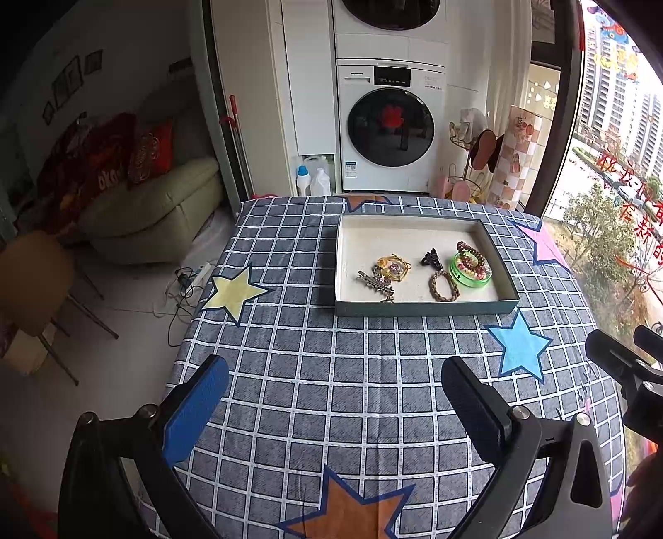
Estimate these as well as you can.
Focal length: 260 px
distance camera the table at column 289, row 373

Roughly 31.6 cm from the viewpoint.

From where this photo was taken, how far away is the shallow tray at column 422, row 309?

Depth: 34.5 cm.

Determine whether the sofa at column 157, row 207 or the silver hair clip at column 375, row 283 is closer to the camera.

The silver hair clip is in front.

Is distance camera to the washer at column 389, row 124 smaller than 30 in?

No.

